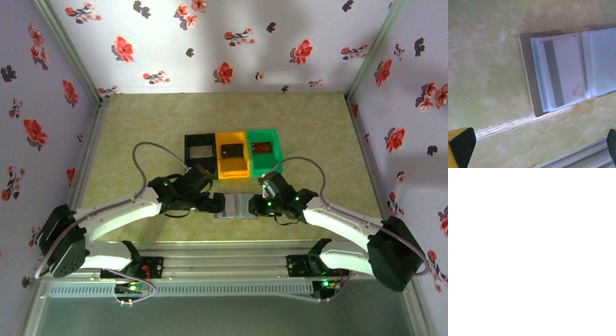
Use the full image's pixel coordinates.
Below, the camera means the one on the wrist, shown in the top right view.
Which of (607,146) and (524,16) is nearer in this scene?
(524,16)

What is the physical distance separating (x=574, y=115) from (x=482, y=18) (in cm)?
17.6

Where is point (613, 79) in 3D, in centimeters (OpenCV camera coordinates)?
(12.7, -0.7, 20.5)

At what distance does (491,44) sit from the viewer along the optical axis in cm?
16.0

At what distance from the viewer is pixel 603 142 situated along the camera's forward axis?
228 mm

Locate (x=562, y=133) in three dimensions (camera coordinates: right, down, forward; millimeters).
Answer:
(45, 74, 201)

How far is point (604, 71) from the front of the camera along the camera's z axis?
19.7 cm

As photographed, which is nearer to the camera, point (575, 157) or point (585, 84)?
point (585, 84)

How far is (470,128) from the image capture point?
92 millimetres

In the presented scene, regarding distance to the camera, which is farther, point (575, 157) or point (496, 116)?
point (575, 157)

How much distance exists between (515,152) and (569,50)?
15.3cm

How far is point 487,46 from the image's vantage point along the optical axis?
0.522ft

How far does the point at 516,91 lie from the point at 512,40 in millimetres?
61

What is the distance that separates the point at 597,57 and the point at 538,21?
0.315 feet

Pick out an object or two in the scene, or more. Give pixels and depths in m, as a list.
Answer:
- card holder (527, 67): 0.170 m

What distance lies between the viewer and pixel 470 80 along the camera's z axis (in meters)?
0.159

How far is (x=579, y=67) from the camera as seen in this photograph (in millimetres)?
182

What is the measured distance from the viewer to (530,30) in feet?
0.556
